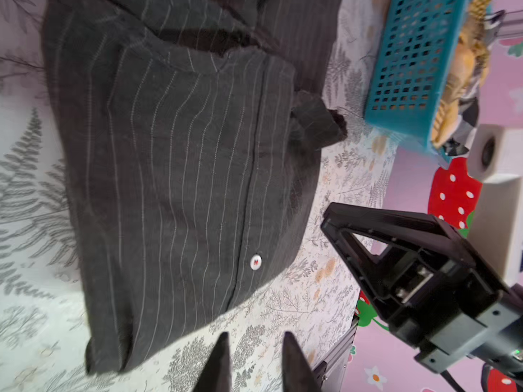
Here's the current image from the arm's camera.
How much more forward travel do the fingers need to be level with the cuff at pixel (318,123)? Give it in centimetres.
16.7 centimetres
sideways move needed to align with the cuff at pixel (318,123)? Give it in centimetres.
right by 5.8 centimetres
